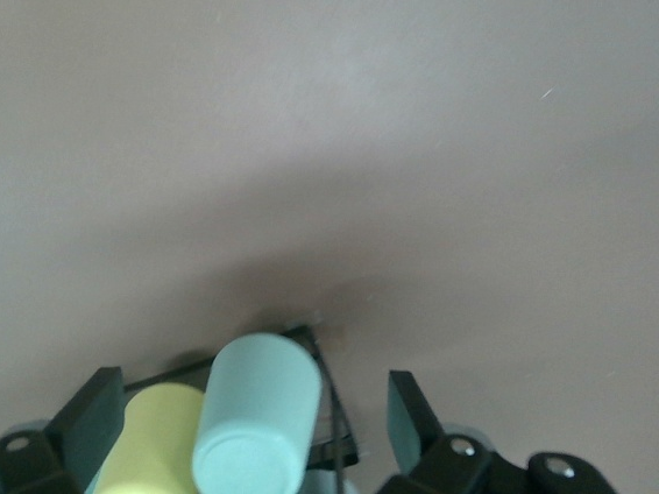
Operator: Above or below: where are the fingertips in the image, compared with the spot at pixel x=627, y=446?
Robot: above
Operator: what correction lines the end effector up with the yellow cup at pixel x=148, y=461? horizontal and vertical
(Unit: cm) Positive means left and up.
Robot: [6.8, -8.9]
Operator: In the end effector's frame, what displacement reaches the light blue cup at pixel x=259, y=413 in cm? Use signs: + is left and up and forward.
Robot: [0.4, -5.0, 6.4]
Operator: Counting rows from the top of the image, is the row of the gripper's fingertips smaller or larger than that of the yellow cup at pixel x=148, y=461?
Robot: smaller
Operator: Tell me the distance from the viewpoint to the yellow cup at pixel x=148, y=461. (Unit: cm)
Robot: 25.3
